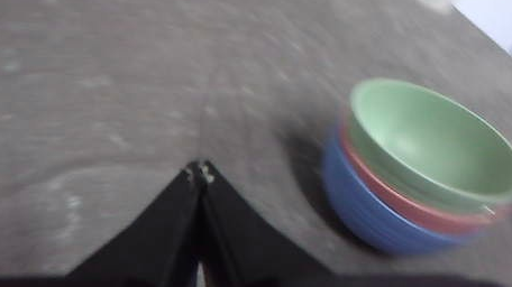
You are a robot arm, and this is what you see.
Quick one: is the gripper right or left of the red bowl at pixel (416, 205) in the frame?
left

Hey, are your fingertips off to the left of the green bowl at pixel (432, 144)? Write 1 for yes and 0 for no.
1

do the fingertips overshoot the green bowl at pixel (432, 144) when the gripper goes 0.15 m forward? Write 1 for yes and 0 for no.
0

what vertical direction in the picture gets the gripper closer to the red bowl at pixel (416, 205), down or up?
down

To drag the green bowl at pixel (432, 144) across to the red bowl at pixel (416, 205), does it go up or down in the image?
down

